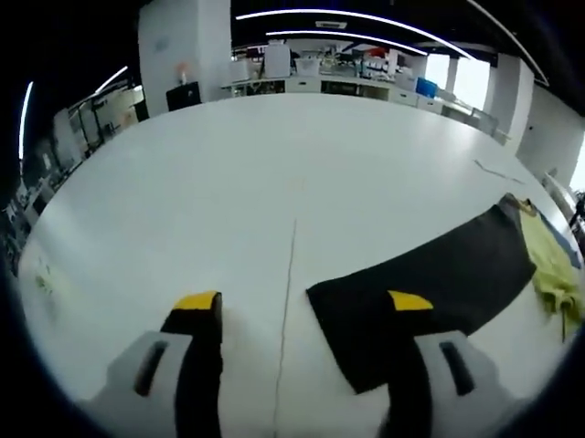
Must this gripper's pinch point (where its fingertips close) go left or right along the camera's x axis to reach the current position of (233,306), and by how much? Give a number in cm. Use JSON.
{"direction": "left", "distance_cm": 4.7}

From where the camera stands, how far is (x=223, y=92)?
2038 millimetres

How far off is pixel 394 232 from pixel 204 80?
2448mm

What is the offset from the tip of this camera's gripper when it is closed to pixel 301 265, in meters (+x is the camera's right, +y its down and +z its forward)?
(0.003, -0.009, 0.027)

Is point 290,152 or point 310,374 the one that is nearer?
point 310,374

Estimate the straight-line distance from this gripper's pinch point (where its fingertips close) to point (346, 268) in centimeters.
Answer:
4.6

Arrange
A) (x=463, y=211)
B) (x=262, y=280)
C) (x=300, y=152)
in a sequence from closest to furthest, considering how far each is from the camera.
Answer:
(x=262, y=280)
(x=463, y=211)
(x=300, y=152)

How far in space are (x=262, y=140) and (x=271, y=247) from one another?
0.241m

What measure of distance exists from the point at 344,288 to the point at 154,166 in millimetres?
391

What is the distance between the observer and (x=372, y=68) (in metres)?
4.438

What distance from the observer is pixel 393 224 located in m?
0.182

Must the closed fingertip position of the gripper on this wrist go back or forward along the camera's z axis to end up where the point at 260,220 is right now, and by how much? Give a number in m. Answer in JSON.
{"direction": "forward", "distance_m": 0.063}

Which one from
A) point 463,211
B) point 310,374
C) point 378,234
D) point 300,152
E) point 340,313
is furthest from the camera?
point 300,152

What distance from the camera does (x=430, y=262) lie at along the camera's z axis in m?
0.144

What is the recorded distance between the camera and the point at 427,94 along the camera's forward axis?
182.5 cm

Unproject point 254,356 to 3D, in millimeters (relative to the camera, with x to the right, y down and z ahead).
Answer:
(-30, 93, 97)

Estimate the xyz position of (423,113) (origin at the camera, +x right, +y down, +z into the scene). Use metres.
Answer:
(0.562, -0.457, 0.661)

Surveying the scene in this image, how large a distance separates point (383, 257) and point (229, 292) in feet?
0.424

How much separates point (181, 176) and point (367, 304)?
296 millimetres

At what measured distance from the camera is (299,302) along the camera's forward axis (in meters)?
0.128

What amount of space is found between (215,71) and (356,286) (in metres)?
2.709

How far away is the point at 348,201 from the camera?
0.208 metres

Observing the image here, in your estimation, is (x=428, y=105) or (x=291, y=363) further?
(x=428, y=105)

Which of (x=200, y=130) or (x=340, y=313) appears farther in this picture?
(x=200, y=130)

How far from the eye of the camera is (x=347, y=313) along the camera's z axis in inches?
4.67

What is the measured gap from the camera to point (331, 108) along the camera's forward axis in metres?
0.533

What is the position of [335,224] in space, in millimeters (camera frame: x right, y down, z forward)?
(34, 10, 183)
